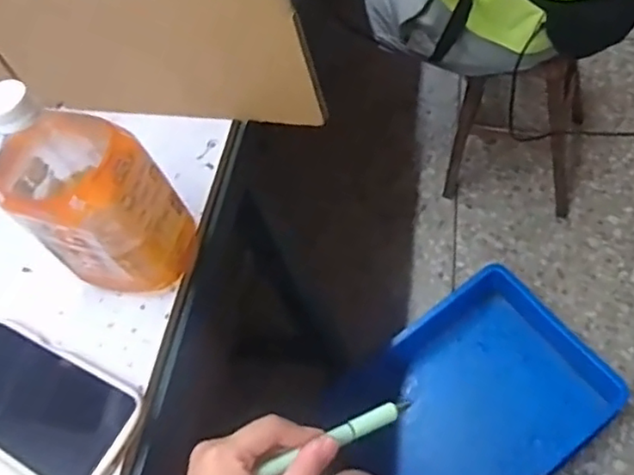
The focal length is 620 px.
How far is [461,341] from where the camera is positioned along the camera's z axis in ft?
3.718

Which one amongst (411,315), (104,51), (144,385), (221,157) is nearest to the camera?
(144,385)

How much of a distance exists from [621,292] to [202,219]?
0.913m

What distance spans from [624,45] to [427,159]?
0.613m

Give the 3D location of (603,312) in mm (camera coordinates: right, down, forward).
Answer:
(538, 140, 1135)

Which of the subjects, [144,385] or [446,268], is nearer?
[144,385]

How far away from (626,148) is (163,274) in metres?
1.146

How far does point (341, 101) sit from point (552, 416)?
73.7cm

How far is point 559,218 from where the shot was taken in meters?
1.259

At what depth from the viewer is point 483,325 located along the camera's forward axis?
1.129 m

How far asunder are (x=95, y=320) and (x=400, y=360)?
69.2 centimetres

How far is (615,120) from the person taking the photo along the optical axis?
1360 millimetres

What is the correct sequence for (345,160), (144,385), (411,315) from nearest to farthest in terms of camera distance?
(144,385)
(411,315)
(345,160)

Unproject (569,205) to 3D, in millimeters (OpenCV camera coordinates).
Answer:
(536, -69, 1267)

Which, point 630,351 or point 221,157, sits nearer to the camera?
point 221,157

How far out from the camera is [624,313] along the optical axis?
1126mm

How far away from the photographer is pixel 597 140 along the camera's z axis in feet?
4.322

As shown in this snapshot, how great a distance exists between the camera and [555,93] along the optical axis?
1001 mm

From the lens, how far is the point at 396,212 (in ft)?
4.413

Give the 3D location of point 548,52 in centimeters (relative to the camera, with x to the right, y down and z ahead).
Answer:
(34.6, -27.6, 87.3)

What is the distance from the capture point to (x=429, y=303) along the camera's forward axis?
120.7 cm

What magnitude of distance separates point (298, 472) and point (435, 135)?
114.3cm

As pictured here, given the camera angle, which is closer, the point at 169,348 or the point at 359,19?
the point at 169,348
